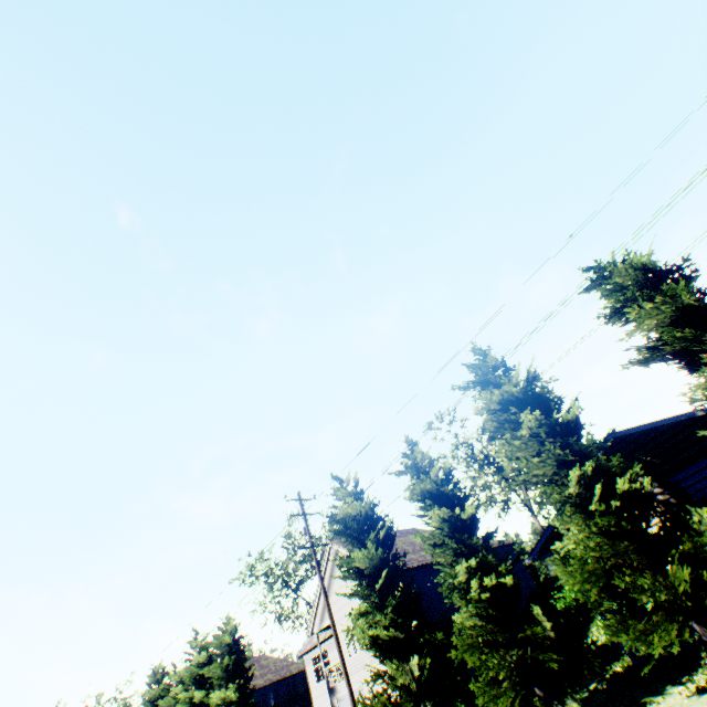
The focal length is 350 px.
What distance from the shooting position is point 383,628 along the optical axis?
51.5 ft

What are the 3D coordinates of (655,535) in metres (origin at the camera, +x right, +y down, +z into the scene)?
(9.27, 5.57, 10.84)

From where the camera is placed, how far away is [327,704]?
30.8 m

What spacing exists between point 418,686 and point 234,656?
18.5 metres

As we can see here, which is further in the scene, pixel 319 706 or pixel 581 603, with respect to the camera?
pixel 319 706

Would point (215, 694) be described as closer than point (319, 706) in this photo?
Yes

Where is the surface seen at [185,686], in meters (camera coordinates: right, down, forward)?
(-14.94, 29.55, 31.36)

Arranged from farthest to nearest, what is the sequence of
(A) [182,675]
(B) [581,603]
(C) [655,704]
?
(A) [182,675] → (B) [581,603] → (C) [655,704]

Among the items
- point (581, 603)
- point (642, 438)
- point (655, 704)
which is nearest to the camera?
point (655, 704)

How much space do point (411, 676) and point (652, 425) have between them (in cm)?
1356

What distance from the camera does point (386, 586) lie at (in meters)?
17.3

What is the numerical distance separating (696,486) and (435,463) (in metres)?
9.13

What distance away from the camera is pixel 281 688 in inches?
2073

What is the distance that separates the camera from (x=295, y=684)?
54031 millimetres

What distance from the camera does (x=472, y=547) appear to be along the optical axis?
14.0 meters

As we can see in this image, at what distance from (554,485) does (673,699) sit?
5.84 m

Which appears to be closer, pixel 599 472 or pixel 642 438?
pixel 599 472

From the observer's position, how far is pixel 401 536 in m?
30.3

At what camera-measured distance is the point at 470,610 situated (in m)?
12.8

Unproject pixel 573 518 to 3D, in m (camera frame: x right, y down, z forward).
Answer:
(7.18, 5.38, 11.52)

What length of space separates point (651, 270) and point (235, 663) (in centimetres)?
3424

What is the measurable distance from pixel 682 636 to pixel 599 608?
9.85 ft

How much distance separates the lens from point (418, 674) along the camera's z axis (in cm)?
1406
